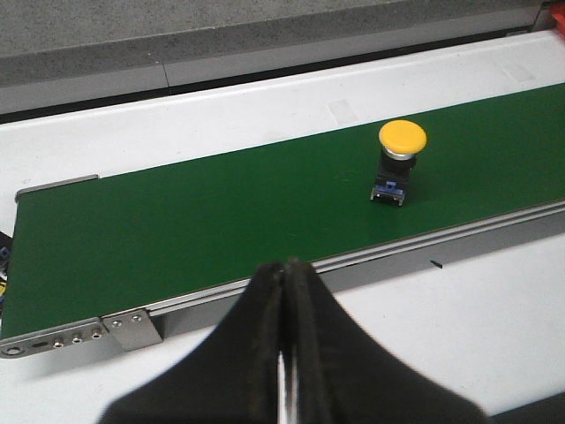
Query: If the yellow button at pixel x=401, y=136 were pushed a little toward the right edge of the frame, would it get farther from the centre?
Result: yes
Query: If you were moving the yellow button at pixel x=401, y=136 instead, would you move it right or left, as the camera sees it, to put it dead centre?
Result: left
